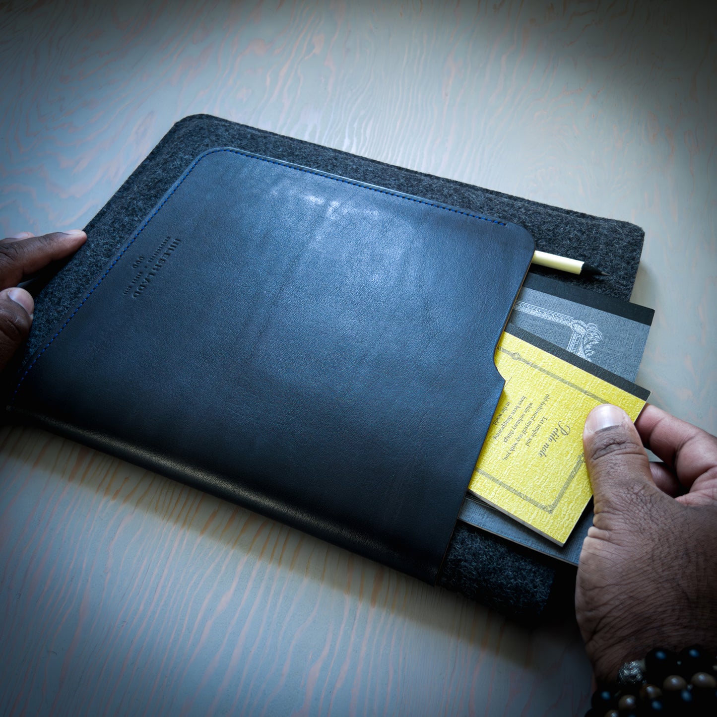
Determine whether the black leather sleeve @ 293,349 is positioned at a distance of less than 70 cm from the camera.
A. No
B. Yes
B
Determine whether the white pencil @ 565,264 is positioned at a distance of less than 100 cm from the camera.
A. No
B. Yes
B
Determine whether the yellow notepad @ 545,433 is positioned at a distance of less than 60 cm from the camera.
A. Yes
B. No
A
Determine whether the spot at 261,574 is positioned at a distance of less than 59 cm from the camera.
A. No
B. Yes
B
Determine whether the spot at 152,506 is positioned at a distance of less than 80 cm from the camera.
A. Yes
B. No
A
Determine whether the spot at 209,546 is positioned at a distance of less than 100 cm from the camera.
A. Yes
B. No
A
